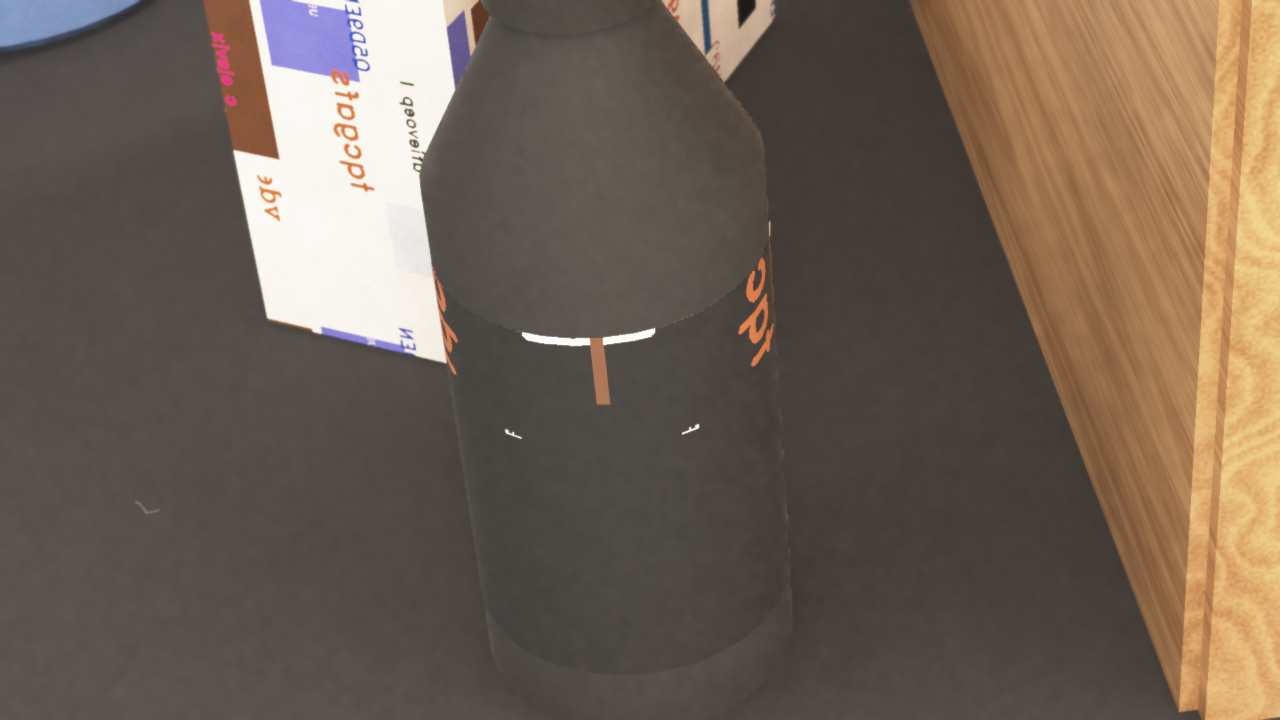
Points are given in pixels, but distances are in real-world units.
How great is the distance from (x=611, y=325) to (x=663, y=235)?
0.018m

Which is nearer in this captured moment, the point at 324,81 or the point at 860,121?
the point at 324,81

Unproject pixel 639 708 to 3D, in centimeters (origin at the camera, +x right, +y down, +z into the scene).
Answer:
(0.0, 6.4, 50.8)

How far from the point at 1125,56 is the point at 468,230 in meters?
0.119

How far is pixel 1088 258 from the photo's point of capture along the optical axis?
0.531 meters

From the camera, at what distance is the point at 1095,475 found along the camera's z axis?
0.552m

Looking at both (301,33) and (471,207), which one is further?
(301,33)

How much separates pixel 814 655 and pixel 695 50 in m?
0.128

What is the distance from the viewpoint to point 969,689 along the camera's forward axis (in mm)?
514

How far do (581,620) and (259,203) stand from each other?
0.489ft

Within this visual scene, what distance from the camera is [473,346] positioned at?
46.8 centimetres

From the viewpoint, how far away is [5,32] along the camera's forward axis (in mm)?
717

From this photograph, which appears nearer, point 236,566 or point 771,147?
point 236,566

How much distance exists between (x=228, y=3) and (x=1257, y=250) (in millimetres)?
230

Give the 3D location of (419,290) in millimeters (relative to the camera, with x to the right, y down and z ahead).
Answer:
(-47, -15, 593)

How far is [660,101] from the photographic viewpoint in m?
0.445

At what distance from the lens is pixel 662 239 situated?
447 mm

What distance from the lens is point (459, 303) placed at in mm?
465

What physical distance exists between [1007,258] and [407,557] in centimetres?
15.6

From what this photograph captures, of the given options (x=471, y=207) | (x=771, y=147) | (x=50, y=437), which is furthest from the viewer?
(x=771, y=147)

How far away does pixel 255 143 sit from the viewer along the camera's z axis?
0.588 meters

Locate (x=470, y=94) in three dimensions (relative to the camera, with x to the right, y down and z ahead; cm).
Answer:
(-2.8, -4.3, 45.3)

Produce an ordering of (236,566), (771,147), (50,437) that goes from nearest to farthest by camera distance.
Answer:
1. (236,566)
2. (50,437)
3. (771,147)
